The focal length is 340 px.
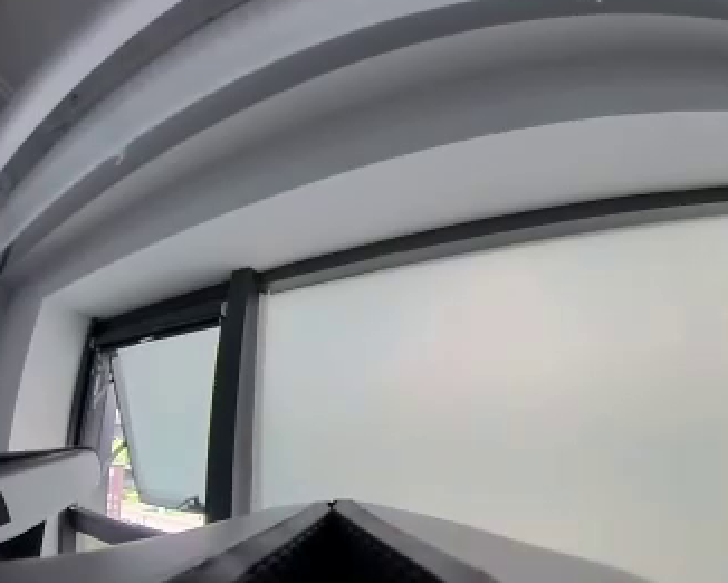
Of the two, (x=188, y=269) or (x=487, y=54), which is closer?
(x=487, y=54)

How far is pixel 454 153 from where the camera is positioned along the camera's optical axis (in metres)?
0.709

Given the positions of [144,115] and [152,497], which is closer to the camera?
[144,115]

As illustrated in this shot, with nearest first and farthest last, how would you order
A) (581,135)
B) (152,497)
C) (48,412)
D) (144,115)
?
(581,135) → (144,115) → (48,412) → (152,497)

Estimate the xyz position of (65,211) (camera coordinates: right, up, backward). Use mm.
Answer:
(-1129, 349, -1022)

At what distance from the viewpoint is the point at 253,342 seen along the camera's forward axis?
987 mm

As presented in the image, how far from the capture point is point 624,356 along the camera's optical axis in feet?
2.309

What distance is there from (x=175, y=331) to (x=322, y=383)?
627 mm

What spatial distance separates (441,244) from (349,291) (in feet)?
0.981

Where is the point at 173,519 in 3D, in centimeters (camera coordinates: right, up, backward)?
(-78.7, -93.1, -107.2)

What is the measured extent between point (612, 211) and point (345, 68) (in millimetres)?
780

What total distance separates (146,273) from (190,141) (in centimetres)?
46.8

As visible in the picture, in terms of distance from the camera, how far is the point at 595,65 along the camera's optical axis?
2.247 feet

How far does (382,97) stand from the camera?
0.837 m

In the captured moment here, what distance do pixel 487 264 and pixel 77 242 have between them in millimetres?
1569

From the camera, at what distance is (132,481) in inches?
47.38

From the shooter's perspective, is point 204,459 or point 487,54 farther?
point 204,459

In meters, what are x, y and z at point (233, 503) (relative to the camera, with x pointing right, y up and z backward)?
(-0.336, -0.547, -0.728)

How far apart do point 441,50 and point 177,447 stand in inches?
60.75

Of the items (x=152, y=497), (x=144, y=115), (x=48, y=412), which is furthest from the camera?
(x=152, y=497)

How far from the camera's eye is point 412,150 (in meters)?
0.717

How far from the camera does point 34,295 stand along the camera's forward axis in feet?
3.763

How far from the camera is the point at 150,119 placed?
0.748 m
